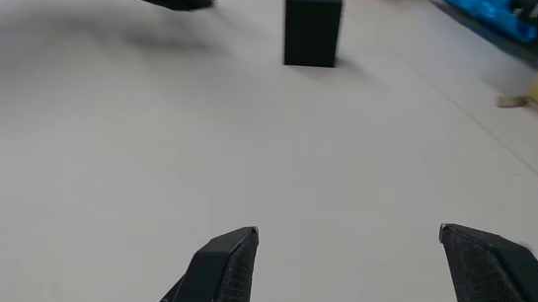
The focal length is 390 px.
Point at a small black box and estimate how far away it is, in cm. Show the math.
Pixel: (312, 10)
Endpoints: (285, 25), (337, 28)
Span in the image = √((337 - 285)² + (28 - 25)²) = 52 px
Real span ≈ 4.0 cm
Distance from the camera = focal length · real span / span in the image = 390 · 4.0 / 52 = 30.0 cm
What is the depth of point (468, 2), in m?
0.364
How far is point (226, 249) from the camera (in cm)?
7.8
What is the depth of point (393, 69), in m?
0.340
